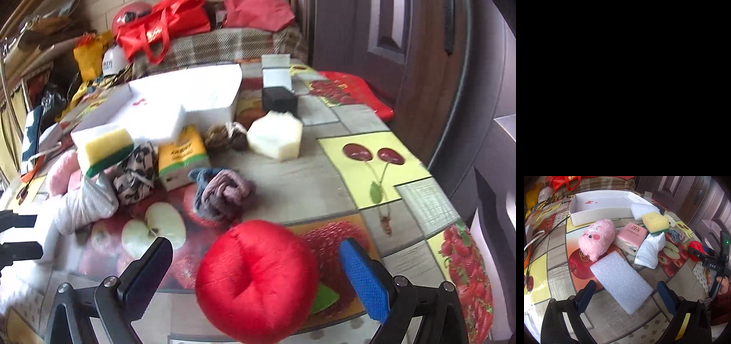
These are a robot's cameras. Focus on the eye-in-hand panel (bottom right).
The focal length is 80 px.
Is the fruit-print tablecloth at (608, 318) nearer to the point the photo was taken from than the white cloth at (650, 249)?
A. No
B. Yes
B. Yes
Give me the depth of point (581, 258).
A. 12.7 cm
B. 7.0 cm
A. 12.7 cm
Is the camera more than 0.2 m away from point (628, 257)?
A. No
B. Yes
A. No
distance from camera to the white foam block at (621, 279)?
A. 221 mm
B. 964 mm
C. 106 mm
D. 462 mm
C. 106 mm
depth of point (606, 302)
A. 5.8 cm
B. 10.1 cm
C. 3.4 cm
B. 10.1 cm
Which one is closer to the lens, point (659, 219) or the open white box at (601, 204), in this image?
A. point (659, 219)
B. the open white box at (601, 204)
A. point (659, 219)
